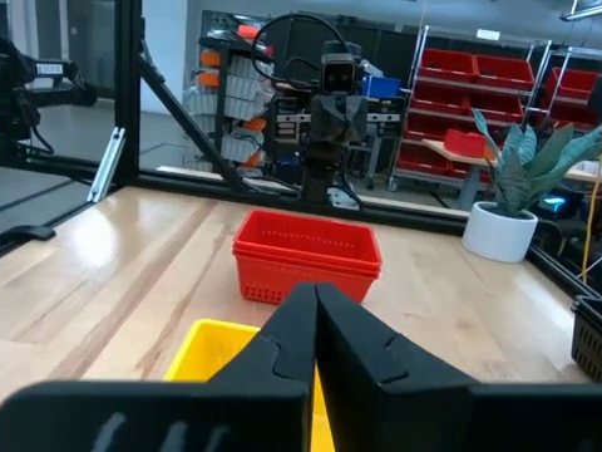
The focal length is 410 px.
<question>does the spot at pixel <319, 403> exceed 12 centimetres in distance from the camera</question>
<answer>yes</answer>
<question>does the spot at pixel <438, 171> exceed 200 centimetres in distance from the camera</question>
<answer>yes</answer>
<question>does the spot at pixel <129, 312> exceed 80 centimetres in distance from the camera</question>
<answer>no</answer>
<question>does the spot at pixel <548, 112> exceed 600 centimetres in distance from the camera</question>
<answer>no</answer>
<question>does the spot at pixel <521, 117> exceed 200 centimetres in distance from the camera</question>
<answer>yes</answer>
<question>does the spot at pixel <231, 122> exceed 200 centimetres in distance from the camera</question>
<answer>yes</answer>
